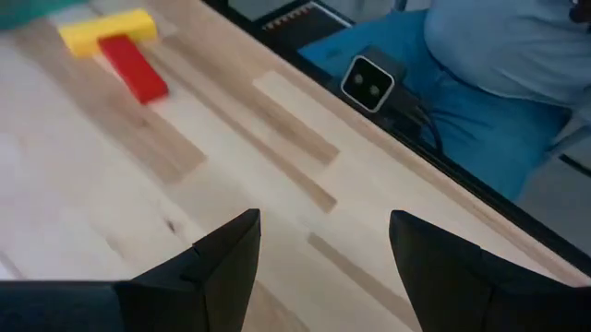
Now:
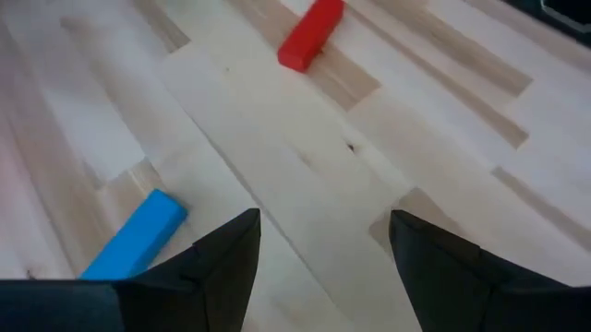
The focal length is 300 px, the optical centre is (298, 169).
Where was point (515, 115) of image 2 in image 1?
[326, 183]
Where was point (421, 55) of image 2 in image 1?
[247, 128]
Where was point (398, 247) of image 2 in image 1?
on the gripper
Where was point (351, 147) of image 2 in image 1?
[170, 225]
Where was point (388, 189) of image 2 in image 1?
hidden
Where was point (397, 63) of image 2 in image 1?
[224, 134]
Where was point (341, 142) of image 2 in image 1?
[159, 221]
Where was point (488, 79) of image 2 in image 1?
[305, 151]
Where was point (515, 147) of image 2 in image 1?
[327, 213]
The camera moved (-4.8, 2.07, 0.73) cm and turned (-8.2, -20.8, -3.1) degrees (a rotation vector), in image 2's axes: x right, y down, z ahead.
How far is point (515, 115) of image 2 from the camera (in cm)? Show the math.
In image 1: (326, 183)
Lens distortion: small
Corrected for the turn = (326, 183) rotated by (8.2, 20.8, 3.1) degrees = (446, 144)
Shift in x = 446 - 515 = -69 px
Pixels from centre = 446 - 298 = 148 px
Depth = (focal length * move right - pixels from centre * move ahead) / shift = (300 * (-4.8) - 148 * 0.73) / (-69) = (-1440 - 108.04) / (-69) = -1548.04 / (-69) = 22.4 cm
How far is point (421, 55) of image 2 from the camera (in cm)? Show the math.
In image 1: (247, 128)
Lens distortion: small
Corrected for the turn = (247, 128) rotated by (8.2, 20.8, 3.1) degrees = (361, 82)
Shift in x = 361 - 421 = -60 px
Pixels from centre = 361 - 298 = 63 px
Depth = (focal length * move right - pixels from centre * move ahead) / shift = (300 * (-4.8) - 63 * 0.73) / (-60) = (-1440 - 45.99) / (-60) = -1485.99 / (-60) = 24.8 cm
